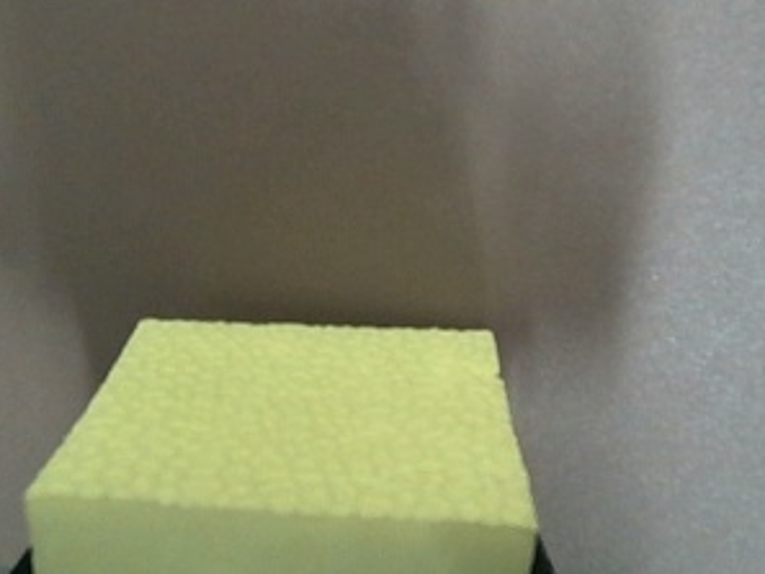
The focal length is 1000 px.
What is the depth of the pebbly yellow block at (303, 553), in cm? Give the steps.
True span ~ 5.7 cm
Edge pixels: (34, 553), (531, 553)
Apparent span = 531 - 34 = 497 px
Distance from the camera = focal length * true span / apparent span = 1000 * 5.7 / 497 = 11.5 cm
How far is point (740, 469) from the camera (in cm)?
17.0
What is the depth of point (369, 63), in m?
0.16
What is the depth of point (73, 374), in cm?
18.5
